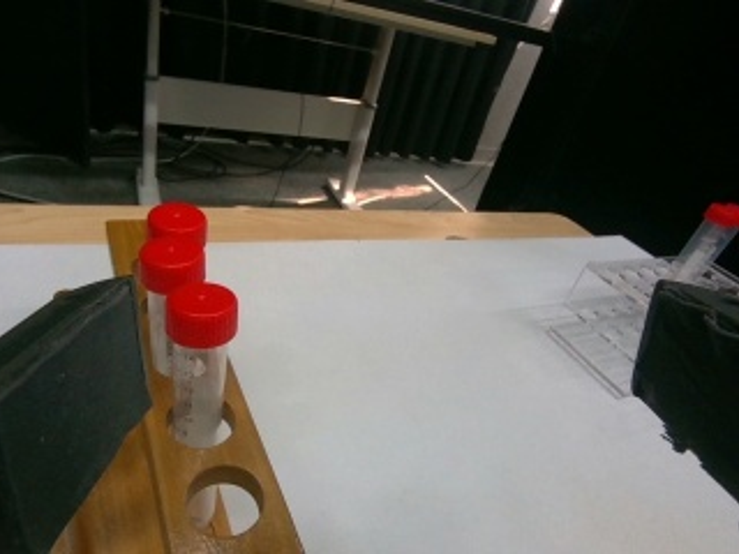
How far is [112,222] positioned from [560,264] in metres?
0.457

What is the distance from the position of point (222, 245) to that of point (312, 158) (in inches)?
78.15

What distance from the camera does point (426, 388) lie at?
33.4 cm

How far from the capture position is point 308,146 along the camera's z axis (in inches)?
93.63

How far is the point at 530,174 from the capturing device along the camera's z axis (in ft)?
5.168

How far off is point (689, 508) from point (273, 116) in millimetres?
1667

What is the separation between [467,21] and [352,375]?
1.132m

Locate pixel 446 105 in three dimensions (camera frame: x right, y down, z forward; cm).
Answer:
(37.9, -85.1, 250.5)

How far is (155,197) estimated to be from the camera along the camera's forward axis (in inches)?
63.47

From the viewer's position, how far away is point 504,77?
8.611 feet

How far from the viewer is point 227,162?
202.7cm

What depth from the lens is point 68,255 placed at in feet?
1.138

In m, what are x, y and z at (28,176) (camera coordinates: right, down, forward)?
(-1.117, -0.329, 1.575)

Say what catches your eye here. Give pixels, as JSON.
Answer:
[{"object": "wooden rack", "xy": [199, 508]}]

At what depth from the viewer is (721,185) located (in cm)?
109.1

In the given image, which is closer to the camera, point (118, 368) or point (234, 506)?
point (118, 368)

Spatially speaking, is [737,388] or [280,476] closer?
[737,388]
